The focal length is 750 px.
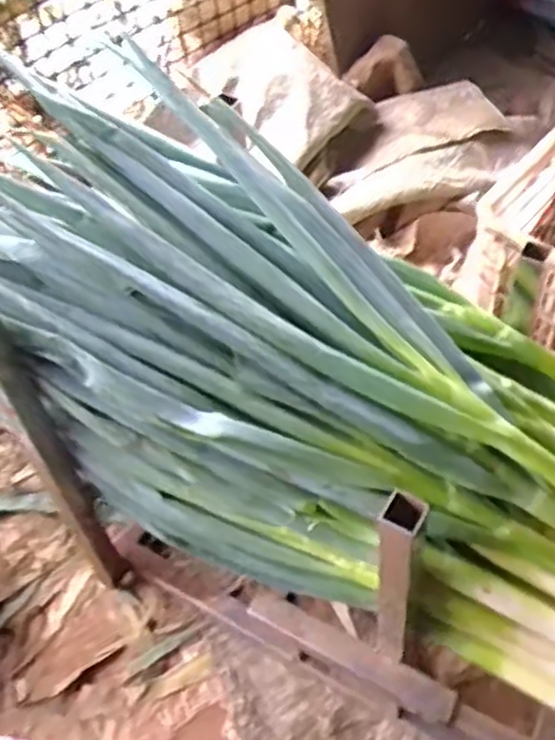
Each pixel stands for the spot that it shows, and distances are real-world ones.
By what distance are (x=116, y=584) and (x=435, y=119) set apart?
0.88m

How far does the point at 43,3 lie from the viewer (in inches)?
41.47

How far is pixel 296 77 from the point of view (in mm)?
1155

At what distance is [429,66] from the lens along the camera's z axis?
4.801ft

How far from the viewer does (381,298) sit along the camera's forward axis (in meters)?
0.62

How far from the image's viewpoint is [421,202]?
1.12 m

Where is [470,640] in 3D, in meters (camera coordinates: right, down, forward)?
(0.162, 0.220, 0.647)

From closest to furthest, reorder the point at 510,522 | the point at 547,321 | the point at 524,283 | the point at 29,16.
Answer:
the point at 510,522, the point at 524,283, the point at 547,321, the point at 29,16

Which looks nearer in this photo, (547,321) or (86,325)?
(86,325)

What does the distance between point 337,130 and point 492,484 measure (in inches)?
29.96

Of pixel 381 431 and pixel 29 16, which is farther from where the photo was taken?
pixel 29 16

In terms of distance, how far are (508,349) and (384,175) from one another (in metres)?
0.54

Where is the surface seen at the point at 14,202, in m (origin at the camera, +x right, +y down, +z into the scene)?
(-0.223, -0.146, 0.659)

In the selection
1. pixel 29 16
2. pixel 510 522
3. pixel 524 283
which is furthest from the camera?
pixel 29 16

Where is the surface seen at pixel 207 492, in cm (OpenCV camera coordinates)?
(-5.3, 9.5, 63.4)

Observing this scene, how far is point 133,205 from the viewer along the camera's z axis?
0.65m

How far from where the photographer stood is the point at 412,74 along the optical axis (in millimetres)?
1272

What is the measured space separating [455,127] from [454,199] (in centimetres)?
20.0

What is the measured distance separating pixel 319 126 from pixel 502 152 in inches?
11.94

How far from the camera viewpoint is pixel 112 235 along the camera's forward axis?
64.9 cm

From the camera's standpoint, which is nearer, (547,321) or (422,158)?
(547,321)

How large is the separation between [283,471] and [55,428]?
240 mm

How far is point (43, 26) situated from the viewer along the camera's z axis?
106.7 cm
